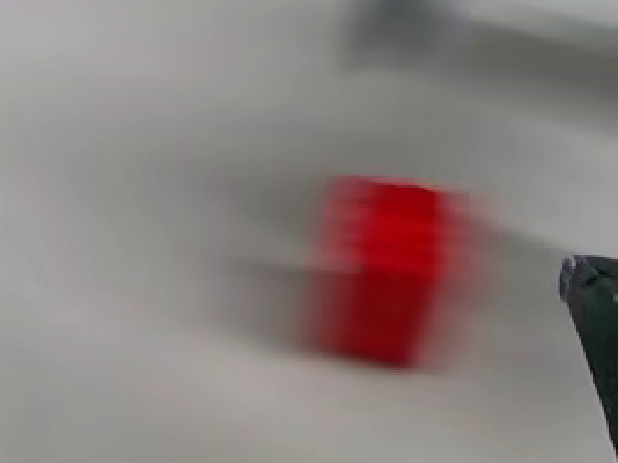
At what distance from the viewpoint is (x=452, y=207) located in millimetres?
243

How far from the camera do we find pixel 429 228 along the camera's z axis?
0.779ft

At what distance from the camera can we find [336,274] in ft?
0.782

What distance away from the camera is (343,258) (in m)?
0.236
